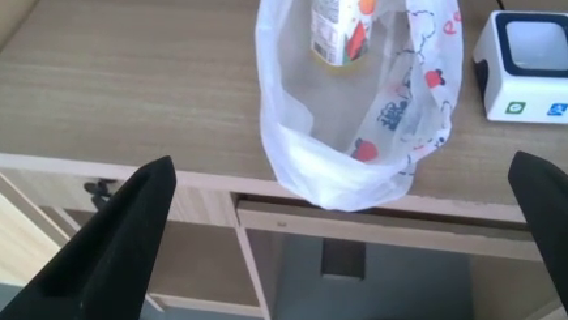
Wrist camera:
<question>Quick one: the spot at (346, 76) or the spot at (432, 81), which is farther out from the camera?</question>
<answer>Looks like the spot at (346, 76).</answer>
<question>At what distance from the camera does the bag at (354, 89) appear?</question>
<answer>It's roughly 49.0 cm from the lens.</answer>
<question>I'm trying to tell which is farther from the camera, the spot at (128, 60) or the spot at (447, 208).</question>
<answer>The farther one is the spot at (128, 60).</answer>
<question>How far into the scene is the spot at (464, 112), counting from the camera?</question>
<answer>The spot at (464, 112) sits about 47.5 cm away.</answer>
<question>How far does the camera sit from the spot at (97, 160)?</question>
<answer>It's about 44.6 cm away.</answer>
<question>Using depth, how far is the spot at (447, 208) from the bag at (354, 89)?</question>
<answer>Straight line: 16.7 cm.</answer>
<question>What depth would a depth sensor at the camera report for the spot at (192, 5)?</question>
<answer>59.8 cm or so.</answer>
